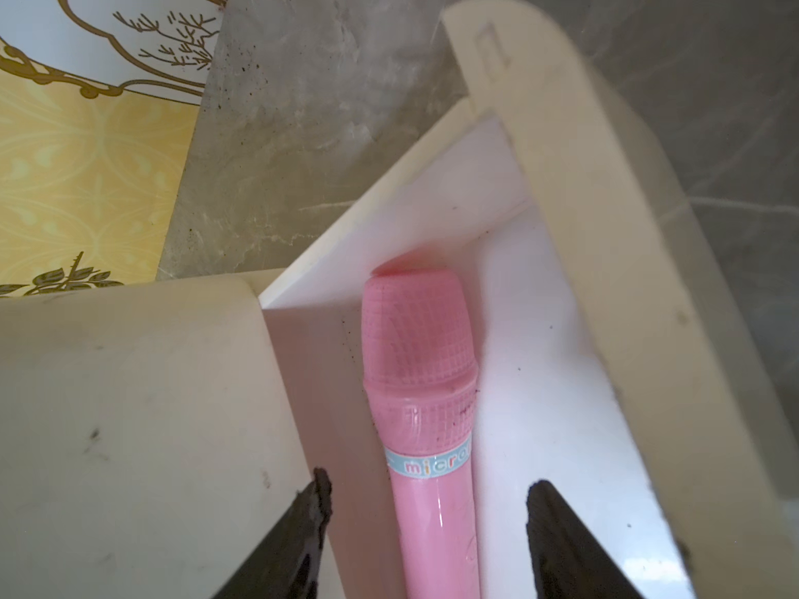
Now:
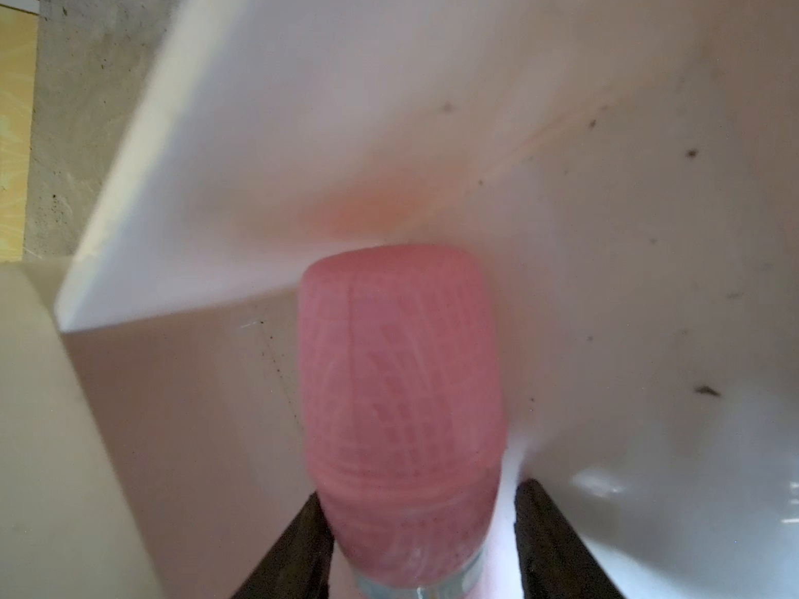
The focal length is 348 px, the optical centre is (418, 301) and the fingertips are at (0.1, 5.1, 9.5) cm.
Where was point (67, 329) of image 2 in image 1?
[264, 307]
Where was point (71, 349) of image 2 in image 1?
[265, 318]
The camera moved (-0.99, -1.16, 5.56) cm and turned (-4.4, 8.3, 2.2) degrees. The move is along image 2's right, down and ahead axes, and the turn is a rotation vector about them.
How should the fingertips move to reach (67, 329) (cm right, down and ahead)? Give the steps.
Same point in image 1: (264, 307)
Lens distortion: small
Without the rotation = (264, 307) rotated by (4.4, -8.3, -2.2) degrees = (199, 287)
Shift in x = 199 − 67 = 132 px
Pixels from centre = 199 − 418 = -219 px
Depth = (focal length × move right − pixels from centre × move ahead) ÷ shift = (348 × (-0.99) − (-219) × 5.56) ÷ 132 = (-344.52 − (-1217.64)) ÷ 132 = 873.12 ÷ 132 = 6.6 cm
Right of the camera = (x − centre x) × depth ÷ focal length = (67 − 418) × 6.6 ÷ 348 = -6.7 cm
Down from the camera = (y − centre y) × depth ÷ focal length = (329 − 301) × 6.6 ÷ 348 = 0.5 cm
Offset = (right, down, depth) − fingertips = (-6.7, 0.5, 6.6) − (0.1, 5.1, 9.5) = (-6.8, -4.6, -2.9) cm
Is that point where the fingertips would close? no
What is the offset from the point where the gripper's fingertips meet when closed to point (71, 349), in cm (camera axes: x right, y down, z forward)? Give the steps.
Same point in image 1: (265, 318)
Lens distortion: small
Without the rotation = (265, 318) rotated by (4.4, -8.3, -2.2) degrees = (201, 299)
Shift in x = 201 − 71 = 130 px
Pixels from centre = 201 − 418 = -217 px
Depth = (focal length × move right − pixels from centre × move ahead) ÷ shift = (348 × (-0.99) − (-217) × 5.56) ÷ 130 = (-344.52 − (-1206.52)) ÷ 130 = 862 ÷ 130 = 6.6 cm
Right of the camera = (x − centre x) × depth ÷ focal length = (71 − 418) × 6.6 ÷ 348 = -6.6 cm
Down from the camera = (y − centre y) × depth ÷ focal length = (349 − 301) × 6.6 ÷ 348 = 0.9 cm
Offset = (right, down, depth) − fingertips = (-6.6, 0.9, 6.6) − (0.1, 5.1, 9.5) = (-6.7, -4.2, -2.9) cm
Is that point where the fingertips would close? no
